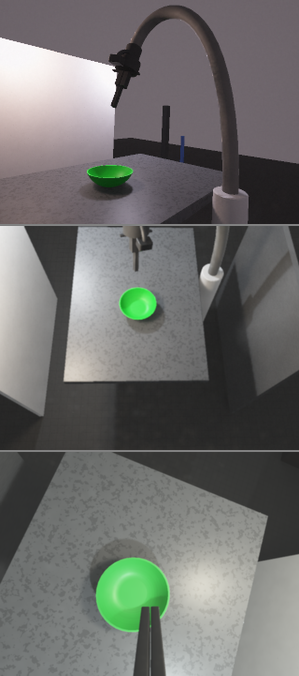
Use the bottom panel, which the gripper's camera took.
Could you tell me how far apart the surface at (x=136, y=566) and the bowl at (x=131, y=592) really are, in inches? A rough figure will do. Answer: 2 inches
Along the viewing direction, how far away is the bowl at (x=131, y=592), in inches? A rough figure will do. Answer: 14 inches
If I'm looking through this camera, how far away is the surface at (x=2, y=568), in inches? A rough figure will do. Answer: 26 inches
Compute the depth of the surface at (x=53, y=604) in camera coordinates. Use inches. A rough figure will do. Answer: 13 inches
